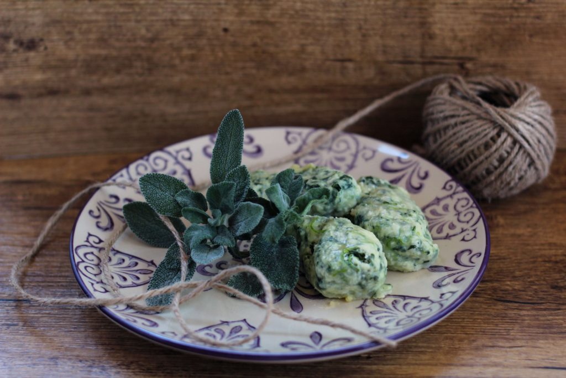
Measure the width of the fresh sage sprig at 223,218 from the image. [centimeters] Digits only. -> 12.1
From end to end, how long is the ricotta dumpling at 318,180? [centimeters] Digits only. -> 7.1
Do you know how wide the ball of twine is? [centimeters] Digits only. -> 9.5
